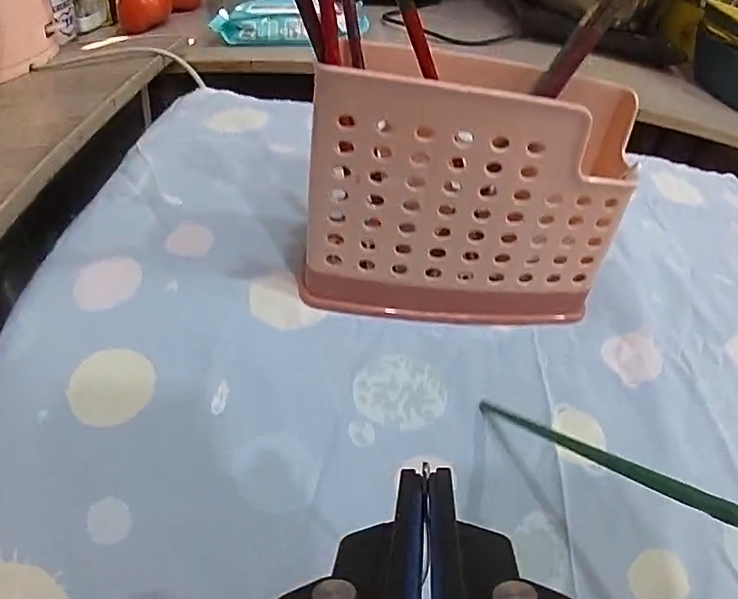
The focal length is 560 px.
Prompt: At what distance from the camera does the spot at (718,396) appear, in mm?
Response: Roughly 304 mm

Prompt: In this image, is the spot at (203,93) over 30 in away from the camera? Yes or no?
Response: No

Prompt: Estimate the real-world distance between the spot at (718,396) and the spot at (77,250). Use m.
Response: Roughly 0.448 m

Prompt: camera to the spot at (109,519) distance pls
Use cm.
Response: Roughly 22.9 cm

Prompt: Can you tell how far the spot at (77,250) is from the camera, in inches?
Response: Roughly 14.2 in

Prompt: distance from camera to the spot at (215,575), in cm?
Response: Roughly 21.6 cm

